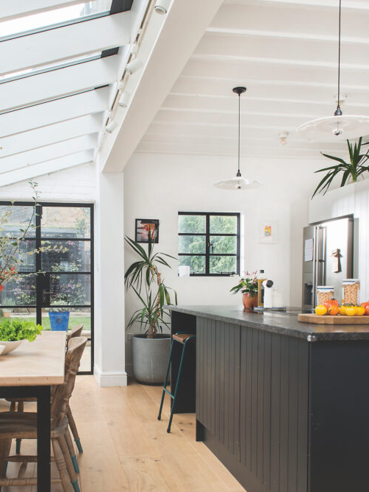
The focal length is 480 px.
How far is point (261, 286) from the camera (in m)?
3.660
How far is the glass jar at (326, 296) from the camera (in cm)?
276.8
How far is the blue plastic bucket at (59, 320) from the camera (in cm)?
600.4
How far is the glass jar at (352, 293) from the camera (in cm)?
266.2
